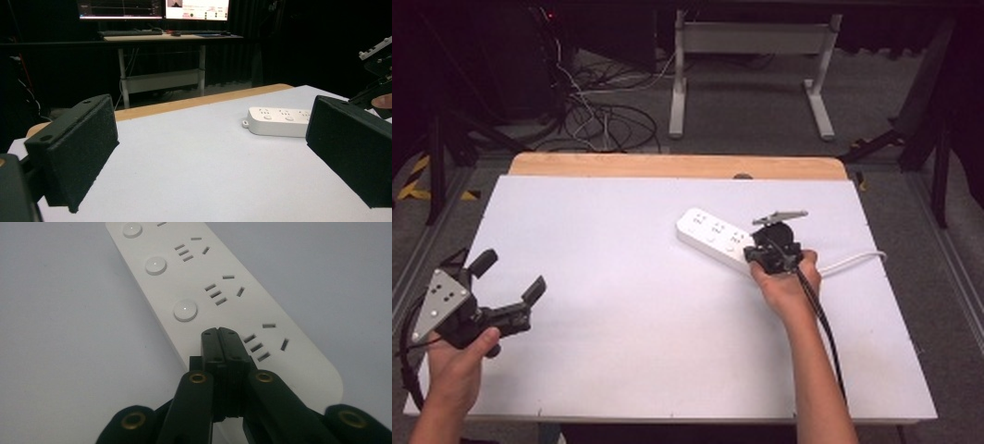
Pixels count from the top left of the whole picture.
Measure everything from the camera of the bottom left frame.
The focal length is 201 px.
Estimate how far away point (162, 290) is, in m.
0.134
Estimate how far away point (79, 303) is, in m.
0.170
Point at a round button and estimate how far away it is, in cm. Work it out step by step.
Location: (185, 309)
Edge pixels: (173, 310), (197, 310)
Size in the image = 197 - 173 = 24 px
Physical size: about 1.5 cm
Distance from the camera = focal length * physical size / size in the image = 201 * 1.5 / 24 = 12.6 cm
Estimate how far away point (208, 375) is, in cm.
7.3
